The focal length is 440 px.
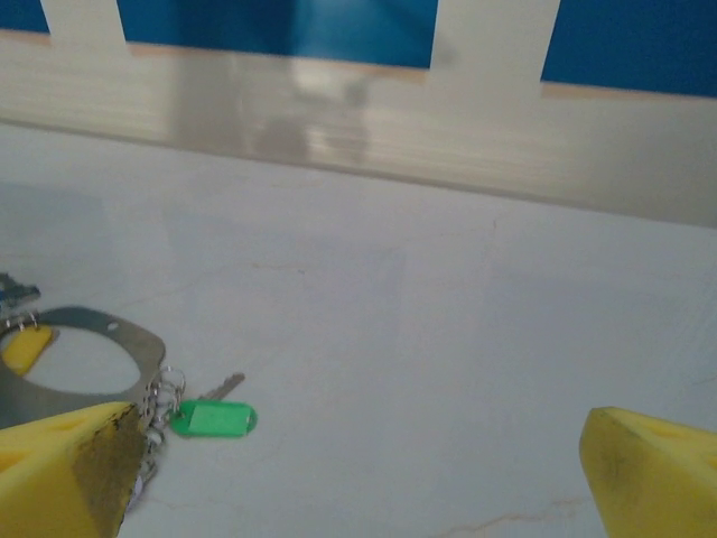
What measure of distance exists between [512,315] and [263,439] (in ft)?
0.689

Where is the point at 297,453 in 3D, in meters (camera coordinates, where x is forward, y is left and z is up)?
(0.239, 0.032, -0.101)

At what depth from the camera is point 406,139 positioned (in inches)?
22.18

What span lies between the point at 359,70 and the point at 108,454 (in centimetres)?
53.3

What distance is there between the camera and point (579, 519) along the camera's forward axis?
0.216m

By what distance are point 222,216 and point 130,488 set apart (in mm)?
393

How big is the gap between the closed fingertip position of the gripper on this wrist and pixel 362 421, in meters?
0.174

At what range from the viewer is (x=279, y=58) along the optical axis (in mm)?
553

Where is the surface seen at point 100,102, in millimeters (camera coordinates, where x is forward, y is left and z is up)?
(652, 383, 249)

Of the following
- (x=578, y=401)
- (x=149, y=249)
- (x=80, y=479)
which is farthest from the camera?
(x=149, y=249)

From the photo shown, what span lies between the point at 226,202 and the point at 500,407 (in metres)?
0.356

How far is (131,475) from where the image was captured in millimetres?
91

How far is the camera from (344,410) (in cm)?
26.4

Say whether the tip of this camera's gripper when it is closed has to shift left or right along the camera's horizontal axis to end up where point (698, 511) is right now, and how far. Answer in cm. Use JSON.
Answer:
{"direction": "right", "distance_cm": 4.9}

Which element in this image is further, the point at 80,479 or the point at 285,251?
the point at 285,251

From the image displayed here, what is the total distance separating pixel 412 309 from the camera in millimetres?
346

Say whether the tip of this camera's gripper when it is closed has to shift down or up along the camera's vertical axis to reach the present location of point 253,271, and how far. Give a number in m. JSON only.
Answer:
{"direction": "up", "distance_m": 0.031}

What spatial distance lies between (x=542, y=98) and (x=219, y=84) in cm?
41.2

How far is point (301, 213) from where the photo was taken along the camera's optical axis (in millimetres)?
473

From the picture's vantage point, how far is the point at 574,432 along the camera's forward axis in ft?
0.847

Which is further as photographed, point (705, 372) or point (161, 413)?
point (705, 372)

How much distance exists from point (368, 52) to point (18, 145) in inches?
19.74

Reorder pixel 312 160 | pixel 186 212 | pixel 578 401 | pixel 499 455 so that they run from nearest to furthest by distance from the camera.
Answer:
pixel 499 455 < pixel 578 401 < pixel 186 212 < pixel 312 160

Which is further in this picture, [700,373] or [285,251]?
[285,251]

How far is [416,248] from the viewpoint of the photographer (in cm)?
42.3

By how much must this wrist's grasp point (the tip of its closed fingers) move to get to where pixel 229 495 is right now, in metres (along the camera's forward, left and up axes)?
(0.125, 0.065, -0.080)

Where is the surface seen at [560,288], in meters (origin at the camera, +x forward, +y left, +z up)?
(0.378, -0.176, -0.017)
